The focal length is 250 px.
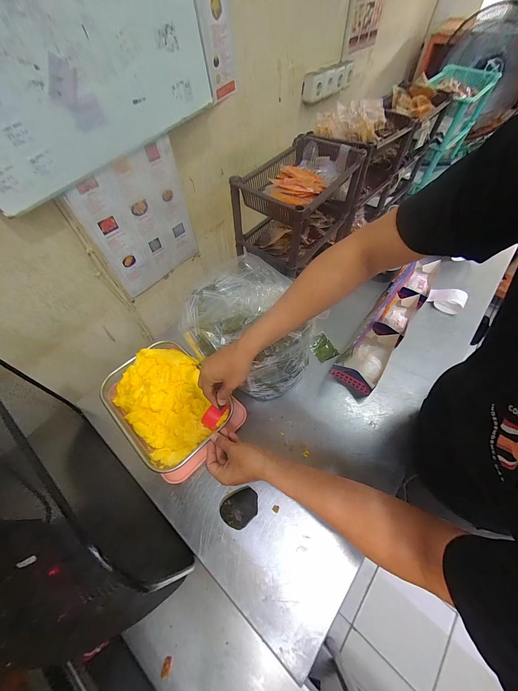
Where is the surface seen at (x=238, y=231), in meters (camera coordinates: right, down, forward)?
(-0.052, -0.284, 0.631)

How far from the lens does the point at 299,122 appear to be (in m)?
1.064

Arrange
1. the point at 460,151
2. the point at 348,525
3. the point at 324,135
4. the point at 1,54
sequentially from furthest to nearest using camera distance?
the point at 460,151 > the point at 324,135 > the point at 1,54 > the point at 348,525

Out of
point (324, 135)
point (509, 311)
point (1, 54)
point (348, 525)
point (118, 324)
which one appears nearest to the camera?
point (348, 525)

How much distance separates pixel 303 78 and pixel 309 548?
150.2 centimetres

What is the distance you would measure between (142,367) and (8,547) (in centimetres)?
36.3

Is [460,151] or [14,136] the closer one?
[14,136]

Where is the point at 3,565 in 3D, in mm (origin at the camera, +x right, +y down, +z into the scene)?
(-392, 338, 388)

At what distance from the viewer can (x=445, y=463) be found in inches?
20.23

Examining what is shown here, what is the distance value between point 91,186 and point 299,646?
973mm

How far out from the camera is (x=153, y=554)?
0.509 meters

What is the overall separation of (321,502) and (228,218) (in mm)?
1049

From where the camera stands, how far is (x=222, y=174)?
0.942 metres

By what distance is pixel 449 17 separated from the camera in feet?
4.695

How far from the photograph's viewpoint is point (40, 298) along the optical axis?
0.669 metres

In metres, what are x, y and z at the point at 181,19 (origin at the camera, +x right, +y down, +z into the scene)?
(-0.170, -0.715, 0.555)

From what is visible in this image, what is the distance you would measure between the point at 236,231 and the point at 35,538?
72.5 cm

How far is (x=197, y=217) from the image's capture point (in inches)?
37.05

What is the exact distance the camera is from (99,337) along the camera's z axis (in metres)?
0.867

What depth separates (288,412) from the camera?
60.7 centimetres

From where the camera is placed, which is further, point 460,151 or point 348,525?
point 460,151

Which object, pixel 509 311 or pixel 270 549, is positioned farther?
pixel 509 311

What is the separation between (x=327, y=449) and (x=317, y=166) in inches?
27.33
